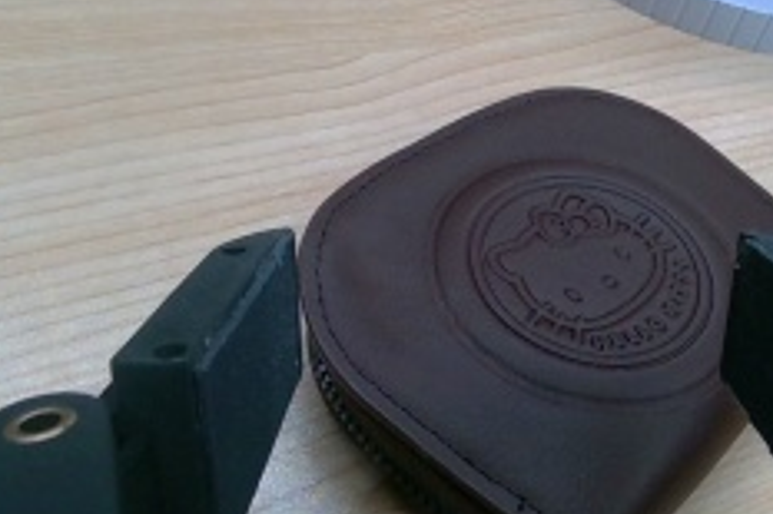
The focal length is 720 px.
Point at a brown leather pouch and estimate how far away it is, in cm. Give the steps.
Position in the image: (515, 260)
Opposite edges: (382, 160), (716, 458)
Size in pixels = sqrt((716 - 382)^2 + (458 - 160)^2) = 448 px
Actual size: about 8.6 cm
Depth = focal length * actual size / size in pixels = 720 * 8.6 / 448 = 13.8 cm
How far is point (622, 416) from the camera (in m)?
0.123
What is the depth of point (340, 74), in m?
0.216
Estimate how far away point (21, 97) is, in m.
0.186
